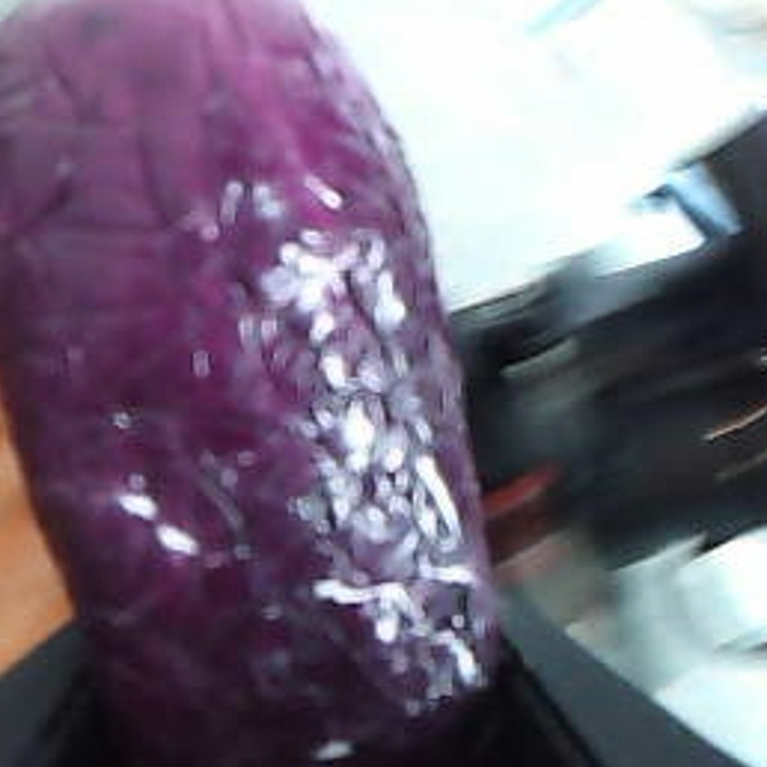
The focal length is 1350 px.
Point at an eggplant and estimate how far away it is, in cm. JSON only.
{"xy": [227, 441], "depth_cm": 9.3}
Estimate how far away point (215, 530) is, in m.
0.094
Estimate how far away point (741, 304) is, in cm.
29.0
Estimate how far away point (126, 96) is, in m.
0.093
